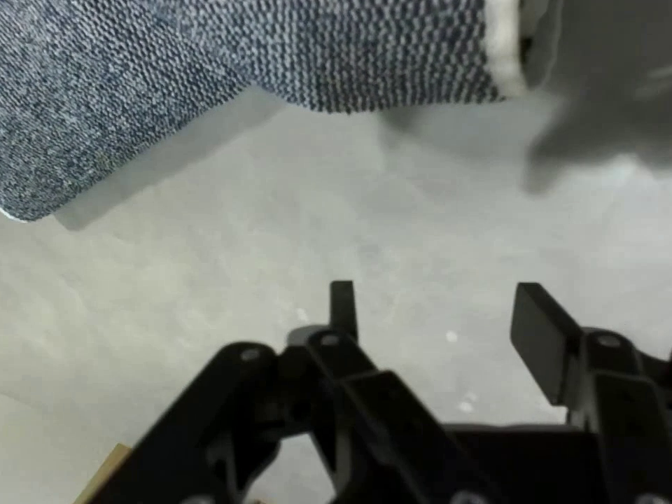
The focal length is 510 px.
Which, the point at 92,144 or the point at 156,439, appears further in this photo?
the point at 92,144

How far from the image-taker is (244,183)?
0.284 meters

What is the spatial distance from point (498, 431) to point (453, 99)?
3.77 inches

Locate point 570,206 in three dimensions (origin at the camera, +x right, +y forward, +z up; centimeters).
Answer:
(9.7, 21.2, 1.9)

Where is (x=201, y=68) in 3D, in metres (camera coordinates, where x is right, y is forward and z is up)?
(-0.059, 0.229, 0.081)

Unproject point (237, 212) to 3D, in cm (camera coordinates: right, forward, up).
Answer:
(-5.7, 29.9, 2.3)

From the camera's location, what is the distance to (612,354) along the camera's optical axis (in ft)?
0.384

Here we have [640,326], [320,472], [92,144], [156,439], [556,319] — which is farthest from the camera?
[320,472]

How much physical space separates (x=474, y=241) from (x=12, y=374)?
1.954 ft

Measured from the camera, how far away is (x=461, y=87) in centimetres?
14.3

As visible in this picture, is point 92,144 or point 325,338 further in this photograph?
point 92,144

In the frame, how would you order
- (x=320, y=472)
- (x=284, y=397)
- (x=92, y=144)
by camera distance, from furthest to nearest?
(x=320, y=472) → (x=92, y=144) → (x=284, y=397)

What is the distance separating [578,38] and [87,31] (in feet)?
0.685

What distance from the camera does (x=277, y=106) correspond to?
248 mm

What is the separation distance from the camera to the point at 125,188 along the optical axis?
0.333 m

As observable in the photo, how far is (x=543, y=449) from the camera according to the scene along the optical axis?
0.090 meters

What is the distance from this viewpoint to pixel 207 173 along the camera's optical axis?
11.54 inches

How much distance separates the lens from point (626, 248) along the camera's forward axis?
0.691 feet

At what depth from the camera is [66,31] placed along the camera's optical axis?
0.799 ft

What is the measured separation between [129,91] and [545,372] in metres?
0.221

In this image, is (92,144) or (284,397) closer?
(284,397)

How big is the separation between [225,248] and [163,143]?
2.80 inches

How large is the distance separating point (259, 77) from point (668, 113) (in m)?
0.144
